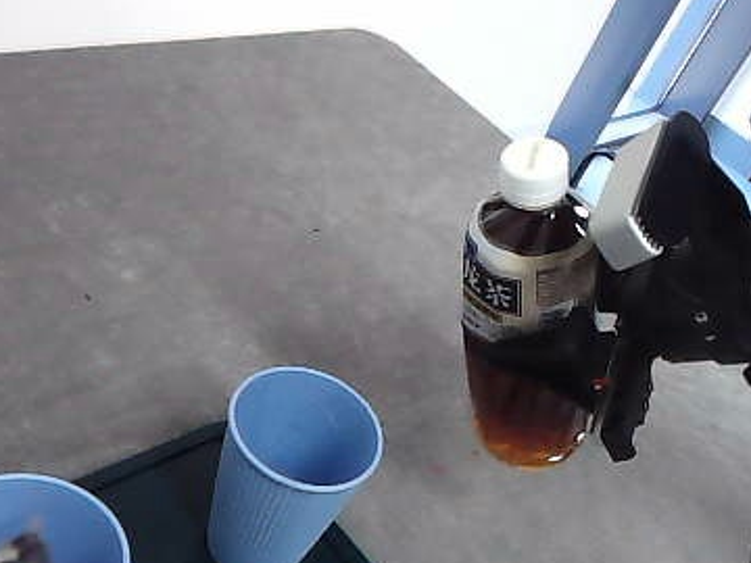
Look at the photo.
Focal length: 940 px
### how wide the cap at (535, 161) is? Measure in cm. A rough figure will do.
3

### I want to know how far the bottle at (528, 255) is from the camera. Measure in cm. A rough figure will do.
47

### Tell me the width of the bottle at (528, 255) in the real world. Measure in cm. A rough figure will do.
7

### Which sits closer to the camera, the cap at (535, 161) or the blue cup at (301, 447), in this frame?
cap

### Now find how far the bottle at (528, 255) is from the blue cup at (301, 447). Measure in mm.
183

